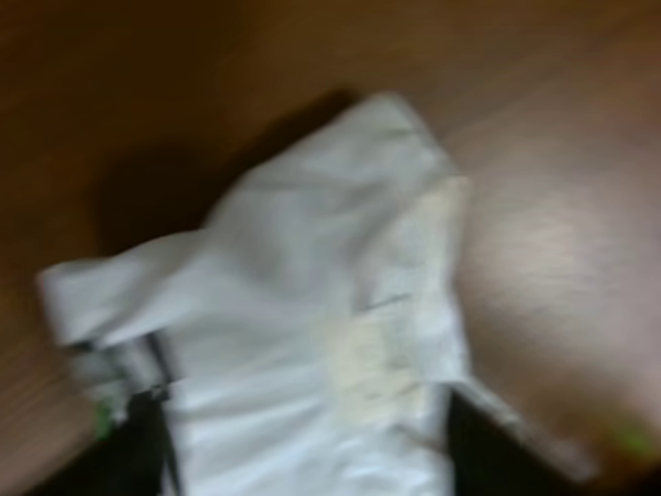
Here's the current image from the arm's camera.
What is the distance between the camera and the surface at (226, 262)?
The depth is 21.5 cm.
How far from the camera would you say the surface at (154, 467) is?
It's roughly 7.8 cm from the lens.
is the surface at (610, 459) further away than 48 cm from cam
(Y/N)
N
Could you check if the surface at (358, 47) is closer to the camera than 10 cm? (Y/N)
N
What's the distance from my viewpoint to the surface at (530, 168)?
It's 28.4 cm away.
